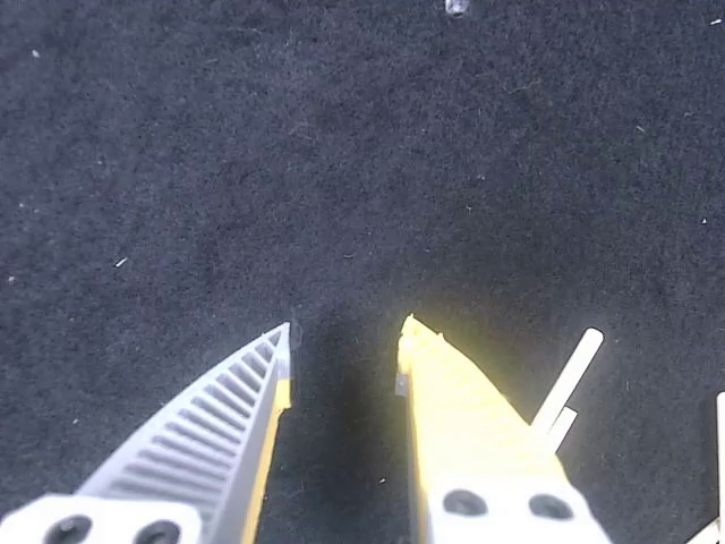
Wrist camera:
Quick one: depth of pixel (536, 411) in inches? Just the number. 6.4
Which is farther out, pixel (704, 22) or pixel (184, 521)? pixel (704, 22)
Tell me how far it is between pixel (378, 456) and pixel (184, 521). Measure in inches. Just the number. 3.6
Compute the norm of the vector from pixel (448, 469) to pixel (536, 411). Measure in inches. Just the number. 3.7
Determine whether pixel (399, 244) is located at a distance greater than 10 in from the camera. no
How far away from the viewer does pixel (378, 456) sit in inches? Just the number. 6.0
